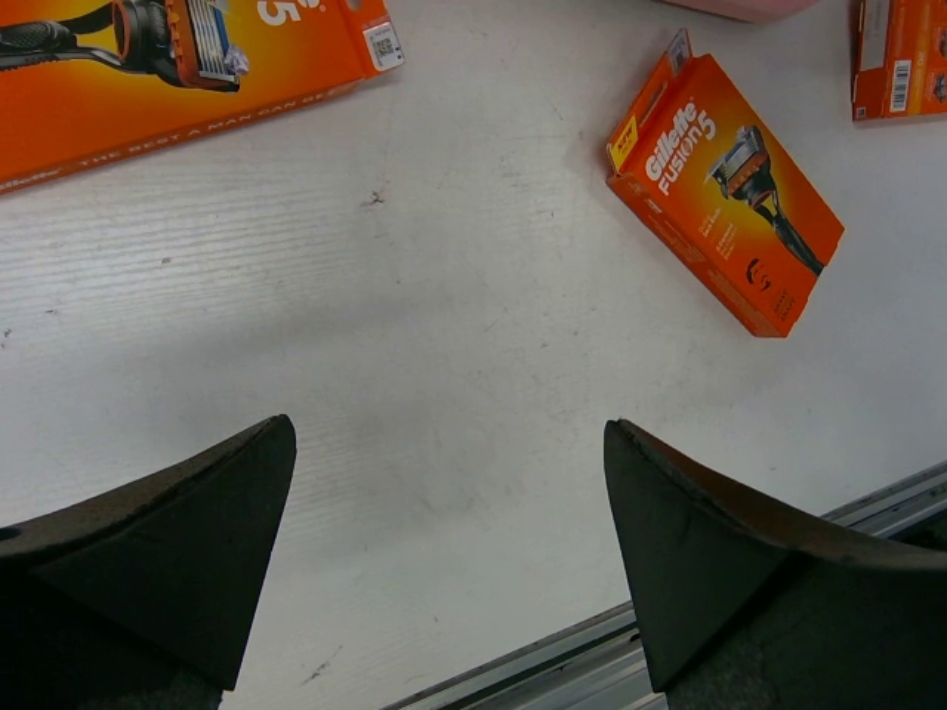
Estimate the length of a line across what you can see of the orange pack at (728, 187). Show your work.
Real span: about 10.4 cm
Endpoints: (669, 246), (776, 141)
Span in pixels = sqrt((776 - 669)^2 + (246 - 141)^2) = 150 px
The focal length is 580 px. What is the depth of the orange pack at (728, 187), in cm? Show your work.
Depth = focal length * real span / span in pixels = 580 * 10.4 / 150 = 40.2 cm
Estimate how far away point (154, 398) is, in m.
0.28
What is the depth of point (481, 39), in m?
0.32
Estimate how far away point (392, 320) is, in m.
0.32
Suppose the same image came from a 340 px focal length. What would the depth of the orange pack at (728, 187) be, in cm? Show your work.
Depth = focal length * real span / span in pixels = 340 * 10.4 / 150 = 23.6 cm
